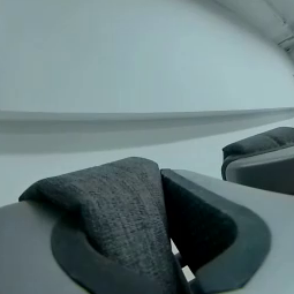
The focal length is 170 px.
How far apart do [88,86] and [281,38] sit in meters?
4.172

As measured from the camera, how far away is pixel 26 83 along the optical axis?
0.610m

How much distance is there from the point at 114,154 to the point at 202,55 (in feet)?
3.325

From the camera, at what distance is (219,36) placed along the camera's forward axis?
144.2cm

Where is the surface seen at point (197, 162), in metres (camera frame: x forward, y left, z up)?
(1.171, -0.333, -0.116)

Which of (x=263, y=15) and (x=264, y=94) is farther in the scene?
(x=263, y=15)

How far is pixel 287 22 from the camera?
7.061 feet

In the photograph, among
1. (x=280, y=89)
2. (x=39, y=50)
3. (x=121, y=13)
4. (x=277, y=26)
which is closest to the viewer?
(x=39, y=50)

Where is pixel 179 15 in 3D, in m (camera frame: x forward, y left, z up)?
(1.195, -0.285, 1.120)

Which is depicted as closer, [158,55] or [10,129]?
[10,129]

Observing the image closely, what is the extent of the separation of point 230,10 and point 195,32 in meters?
1.414

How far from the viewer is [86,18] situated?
0.777m

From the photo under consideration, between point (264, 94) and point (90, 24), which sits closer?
point (90, 24)

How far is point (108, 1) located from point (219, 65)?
103.9 cm

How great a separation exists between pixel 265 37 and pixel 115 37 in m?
3.154

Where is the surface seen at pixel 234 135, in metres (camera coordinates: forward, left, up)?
(1.415, -0.745, 0.067)

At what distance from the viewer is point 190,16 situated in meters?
1.283

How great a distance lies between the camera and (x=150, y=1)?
106.1 centimetres

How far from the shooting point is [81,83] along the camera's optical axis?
28.64 inches

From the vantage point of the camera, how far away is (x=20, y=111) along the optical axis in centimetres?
59.5

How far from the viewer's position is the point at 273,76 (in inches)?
75.75

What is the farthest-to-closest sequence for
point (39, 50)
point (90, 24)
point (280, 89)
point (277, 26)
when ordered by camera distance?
1. point (277, 26)
2. point (280, 89)
3. point (90, 24)
4. point (39, 50)

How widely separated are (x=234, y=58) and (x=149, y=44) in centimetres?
104.8
